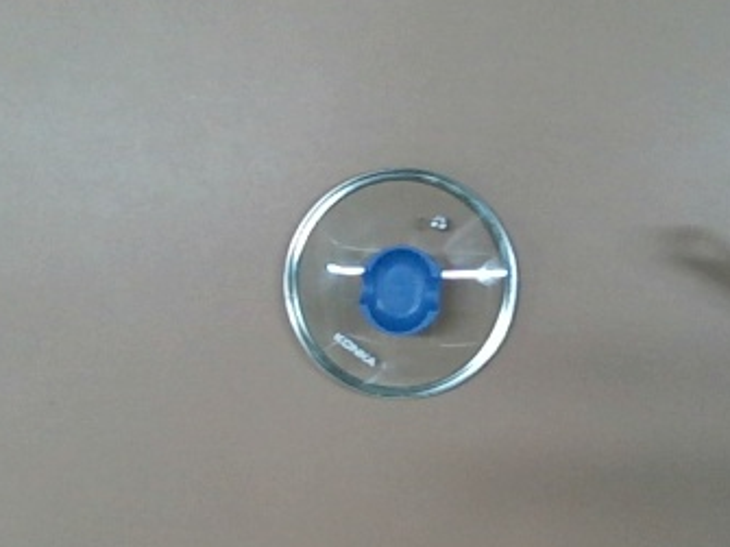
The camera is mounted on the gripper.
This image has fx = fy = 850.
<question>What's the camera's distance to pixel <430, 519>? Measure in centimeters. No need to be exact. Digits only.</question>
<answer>65</answer>
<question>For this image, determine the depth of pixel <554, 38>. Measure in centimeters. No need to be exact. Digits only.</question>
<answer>63</answer>
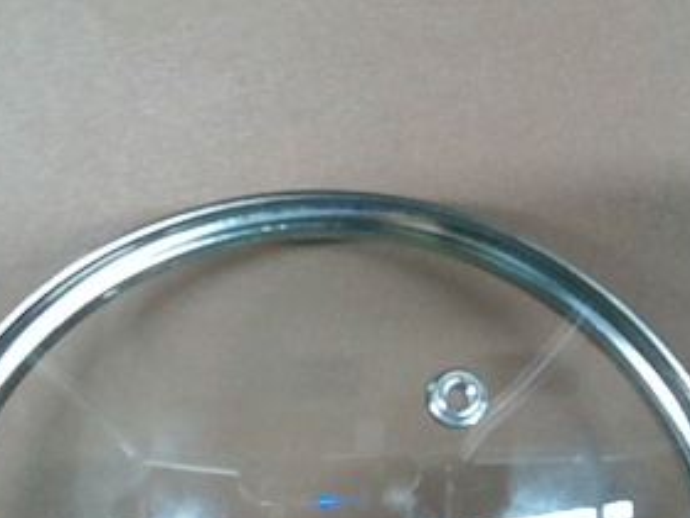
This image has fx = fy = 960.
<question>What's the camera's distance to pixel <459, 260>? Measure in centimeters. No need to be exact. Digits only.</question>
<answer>21</answer>
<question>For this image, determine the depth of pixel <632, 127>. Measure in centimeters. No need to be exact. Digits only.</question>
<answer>21</answer>
